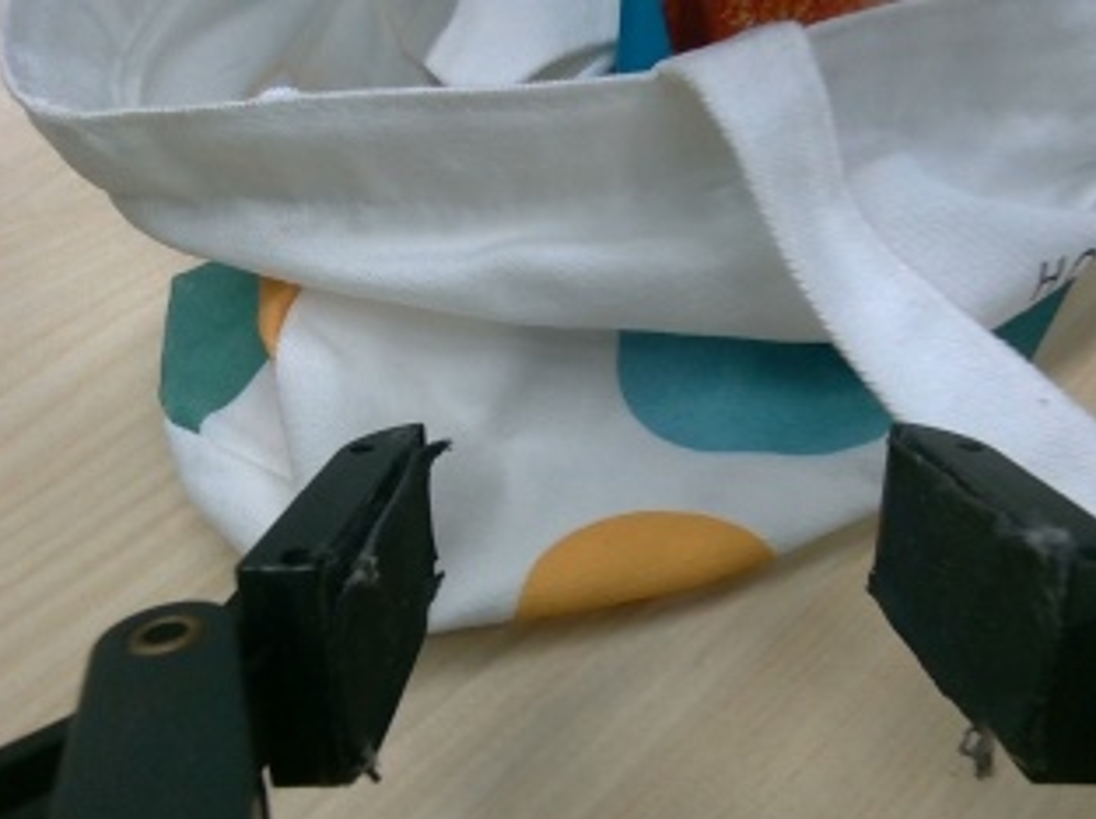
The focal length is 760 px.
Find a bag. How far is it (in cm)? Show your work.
Location: (562, 260)
Edge pixels: (668, 61), (668, 589)
Size in the image = 589 - 61 = 528 px
Physical size ≈ 9.5 cm
Distance = focal length × physical size / size in the image = 760 × 9.5 / 528 = 13.7 cm
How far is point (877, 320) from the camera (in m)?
0.122
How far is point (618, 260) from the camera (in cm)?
14.3
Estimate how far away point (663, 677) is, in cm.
14.7
